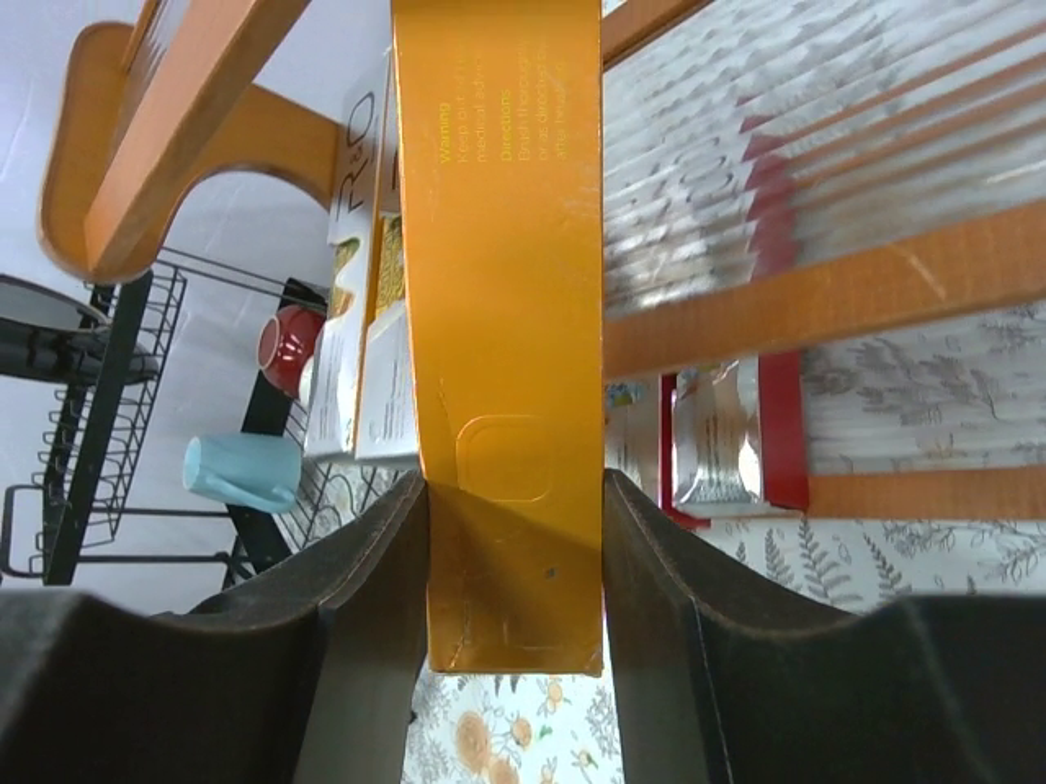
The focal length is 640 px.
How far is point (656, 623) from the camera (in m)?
0.09
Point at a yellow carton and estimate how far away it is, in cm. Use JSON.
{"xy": [499, 77], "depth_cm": 12.0}
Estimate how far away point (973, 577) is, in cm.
25.9
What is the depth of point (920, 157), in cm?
29.9
